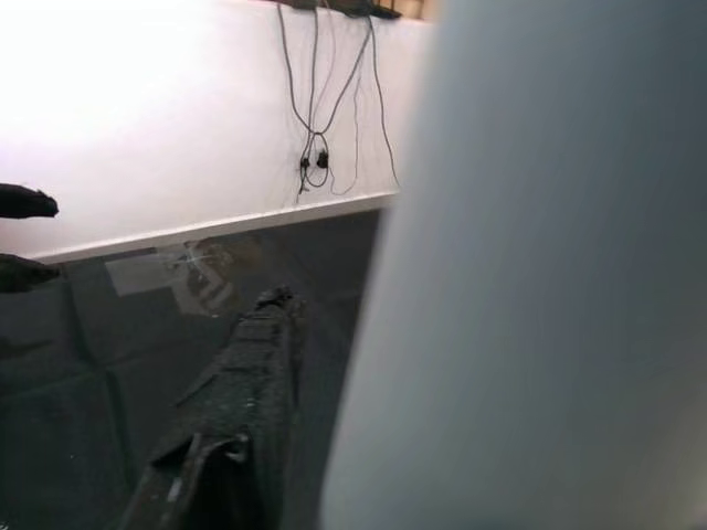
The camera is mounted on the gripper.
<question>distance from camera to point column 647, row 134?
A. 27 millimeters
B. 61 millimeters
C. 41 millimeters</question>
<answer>B</answer>
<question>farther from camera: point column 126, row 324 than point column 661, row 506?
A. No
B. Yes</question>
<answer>B</answer>
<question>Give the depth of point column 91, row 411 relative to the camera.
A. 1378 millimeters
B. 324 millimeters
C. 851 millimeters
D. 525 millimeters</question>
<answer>B</answer>
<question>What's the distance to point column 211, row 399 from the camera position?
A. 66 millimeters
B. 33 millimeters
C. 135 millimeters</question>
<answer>A</answer>
